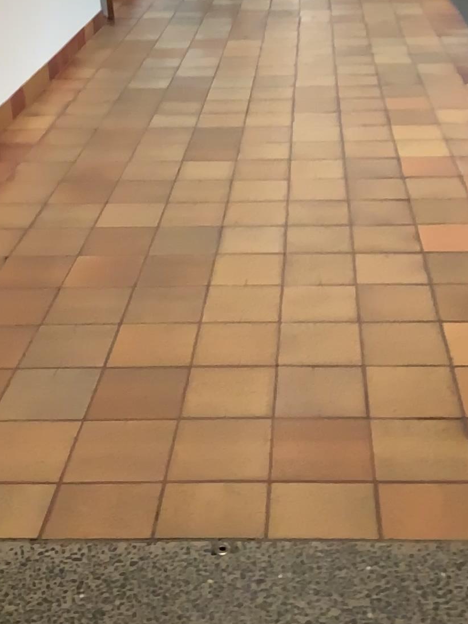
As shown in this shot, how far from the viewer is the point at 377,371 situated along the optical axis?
8.52 feet

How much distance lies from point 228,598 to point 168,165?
2.54 meters

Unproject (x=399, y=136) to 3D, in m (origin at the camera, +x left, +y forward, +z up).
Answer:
(-0.81, 4.34, 0.86)

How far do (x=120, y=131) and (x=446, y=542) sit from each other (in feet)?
10.1

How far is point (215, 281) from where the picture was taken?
3111mm

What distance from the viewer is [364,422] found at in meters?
2.39

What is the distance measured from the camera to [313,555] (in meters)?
2.02

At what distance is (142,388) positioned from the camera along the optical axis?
258 cm

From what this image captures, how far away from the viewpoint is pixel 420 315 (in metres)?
2.86

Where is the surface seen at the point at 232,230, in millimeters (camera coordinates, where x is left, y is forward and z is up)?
(7, 3479, 313)

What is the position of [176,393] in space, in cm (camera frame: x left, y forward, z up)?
(16, 255, -22)

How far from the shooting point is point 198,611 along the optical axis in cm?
191

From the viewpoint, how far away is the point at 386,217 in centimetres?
352

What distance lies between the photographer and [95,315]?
9.72 ft
